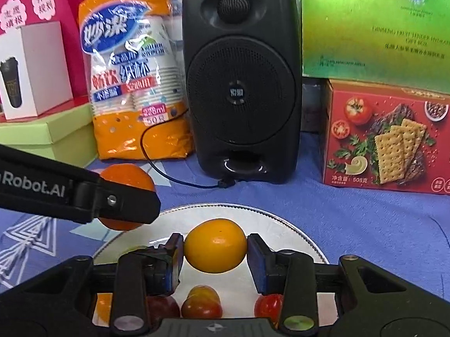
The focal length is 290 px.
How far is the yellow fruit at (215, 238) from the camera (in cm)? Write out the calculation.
Real size ≈ 2.6 cm
Edges: (215, 218), (215, 273)
Apparent size = 273 − 218 = 55 px
Depth = focal length × real size / apparent size = 290 × 2.6 / 55 = 13.7 cm
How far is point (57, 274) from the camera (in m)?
0.074
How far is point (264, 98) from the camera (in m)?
0.277
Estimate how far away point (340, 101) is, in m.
0.260
